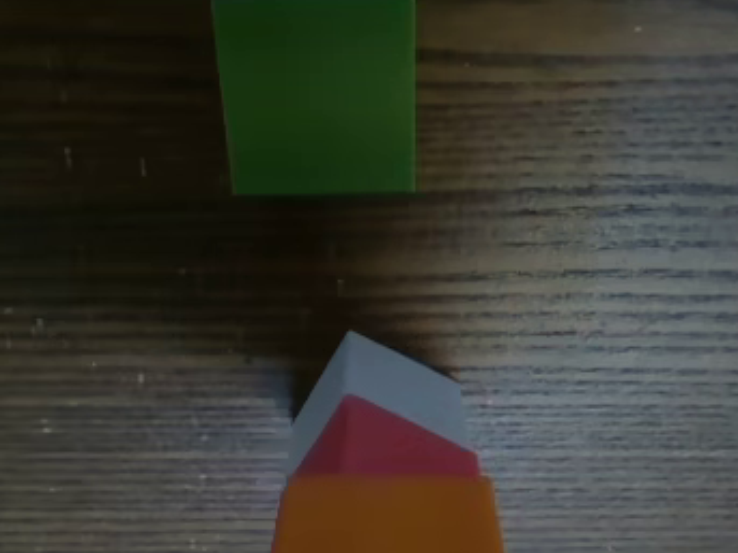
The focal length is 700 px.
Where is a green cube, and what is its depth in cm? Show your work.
Location: (317, 48)
Opposite edges: (222, 92), (414, 92)
Apparent size = 414 - 222 = 192 px
Actual size: about 2.5 cm
Distance = focal length * actual size / apparent size = 700 * 2.5 / 192 = 9.1 cm
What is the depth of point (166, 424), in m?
0.148
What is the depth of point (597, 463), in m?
0.154
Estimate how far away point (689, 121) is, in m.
0.121
